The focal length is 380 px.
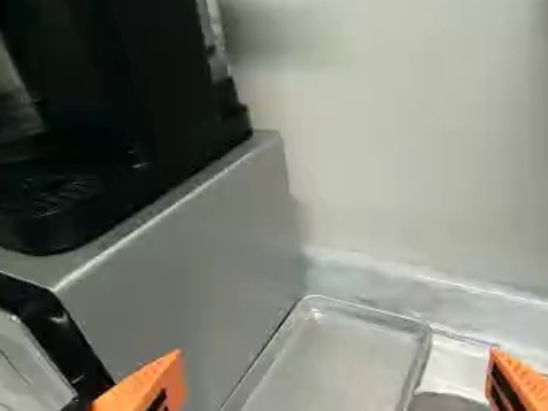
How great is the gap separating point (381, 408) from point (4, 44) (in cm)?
57.0

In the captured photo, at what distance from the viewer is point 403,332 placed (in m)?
0.595

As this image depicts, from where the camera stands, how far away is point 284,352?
0.599m

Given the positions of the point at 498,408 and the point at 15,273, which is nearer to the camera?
the point at 498,408

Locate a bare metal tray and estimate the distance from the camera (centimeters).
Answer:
(315,410), 49.8 centimeters

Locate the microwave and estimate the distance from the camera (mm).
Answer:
[197,274], 433 mm

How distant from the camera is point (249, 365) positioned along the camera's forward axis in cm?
54.9

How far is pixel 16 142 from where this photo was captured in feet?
1.504

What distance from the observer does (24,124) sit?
453 millimetres

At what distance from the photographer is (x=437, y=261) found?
23.07 inches

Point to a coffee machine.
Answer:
(45, 63)

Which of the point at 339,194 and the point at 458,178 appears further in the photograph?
the point at 339,194

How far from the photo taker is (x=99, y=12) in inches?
13.69

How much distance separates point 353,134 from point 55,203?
382 millimetres

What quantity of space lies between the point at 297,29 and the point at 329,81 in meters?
0.074

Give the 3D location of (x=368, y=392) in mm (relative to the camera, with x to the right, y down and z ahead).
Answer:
(135, 270, 508)

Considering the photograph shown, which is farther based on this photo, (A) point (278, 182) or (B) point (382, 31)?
(A) point (278, 182)

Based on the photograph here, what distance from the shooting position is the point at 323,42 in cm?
53.6

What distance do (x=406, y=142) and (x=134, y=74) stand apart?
0.340m

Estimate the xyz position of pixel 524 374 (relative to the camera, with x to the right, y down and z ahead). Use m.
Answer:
(0.098, 0.065, 0.129)
